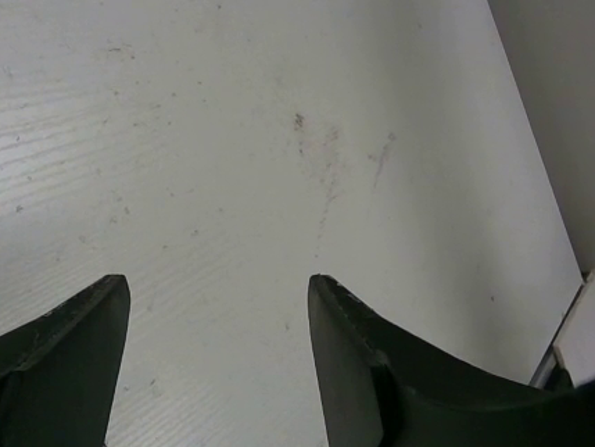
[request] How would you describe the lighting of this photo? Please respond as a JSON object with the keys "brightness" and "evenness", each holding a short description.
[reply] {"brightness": "rather dim", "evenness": "uneven, with a brighter sheen on the left and shadow towards the right"}
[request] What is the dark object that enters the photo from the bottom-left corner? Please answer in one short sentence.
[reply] It is a black finger of the gripper.
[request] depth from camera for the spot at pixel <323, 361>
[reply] approx. 12.8 cm
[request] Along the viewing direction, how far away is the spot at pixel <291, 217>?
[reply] approx. 29.2 cm
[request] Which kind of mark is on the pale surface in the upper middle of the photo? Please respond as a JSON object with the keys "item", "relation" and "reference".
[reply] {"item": "faint reddish-brown smudges", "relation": "on", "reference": "pale surface"}
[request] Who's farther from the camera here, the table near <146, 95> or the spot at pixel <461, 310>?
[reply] the spot at pixel <461, 310>
